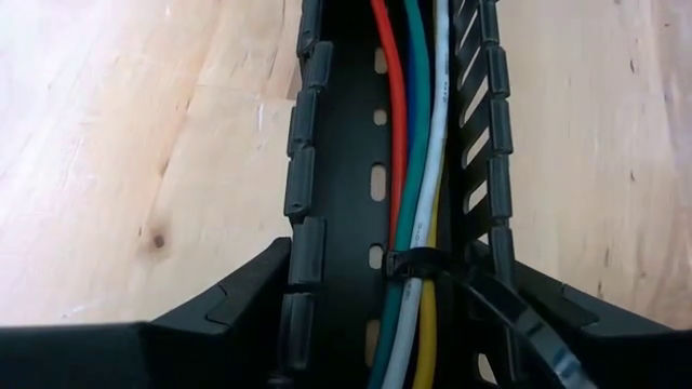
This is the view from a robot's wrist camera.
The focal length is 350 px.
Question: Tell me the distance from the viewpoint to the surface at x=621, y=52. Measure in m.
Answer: around 0.15 meters

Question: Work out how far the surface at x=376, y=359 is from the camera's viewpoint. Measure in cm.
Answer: around 9 centimeters

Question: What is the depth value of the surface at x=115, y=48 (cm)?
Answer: around 14 centimeters

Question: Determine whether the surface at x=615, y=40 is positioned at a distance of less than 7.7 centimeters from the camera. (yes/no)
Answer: no

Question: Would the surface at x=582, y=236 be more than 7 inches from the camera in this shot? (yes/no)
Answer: no

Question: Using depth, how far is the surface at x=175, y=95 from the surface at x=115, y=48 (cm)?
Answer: around 3 centimeters

